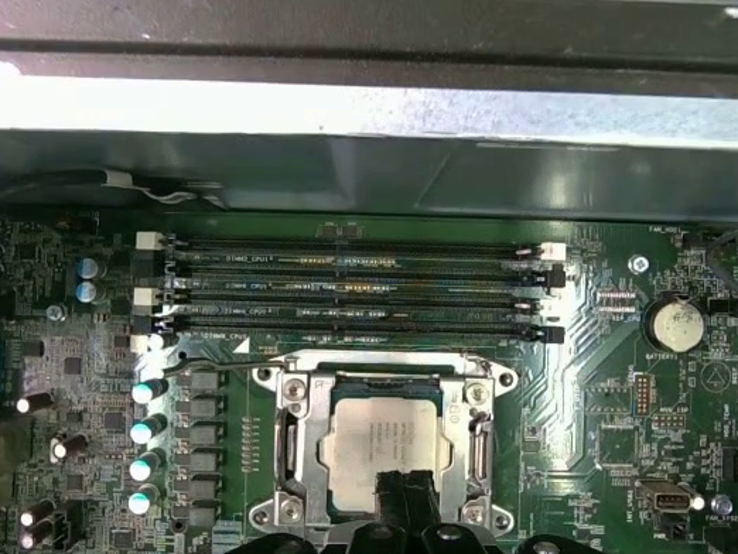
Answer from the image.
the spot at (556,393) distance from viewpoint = 223 mm
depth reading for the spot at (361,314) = 221 mm
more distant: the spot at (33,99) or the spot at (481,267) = the spot at (481,267)
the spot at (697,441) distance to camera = 224 mm
